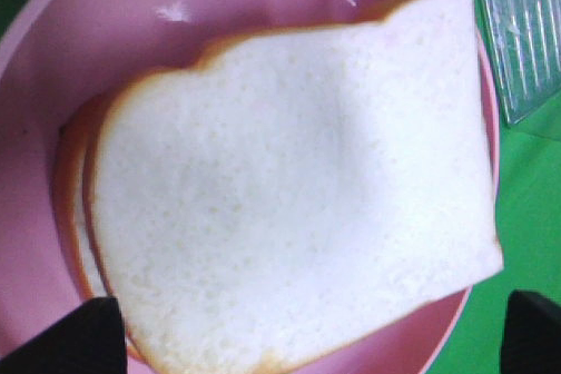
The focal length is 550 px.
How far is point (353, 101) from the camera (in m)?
0.16
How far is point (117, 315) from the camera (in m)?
0.12
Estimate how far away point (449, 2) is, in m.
0.17
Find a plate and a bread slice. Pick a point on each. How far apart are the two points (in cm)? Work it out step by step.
Plate: at (120, 11), depth ≈ 15.9 cm
Bread slice: at (288, 193), depth ≈ 15.5 cm
Offset across the image ≈ 7.1 cm
Depth offset = 15.9 - 15.5 = 0.4 cm
Distance = √(offset across the image² + depth offset²) = √(7.1² + 0.4²) = 7.1 cm
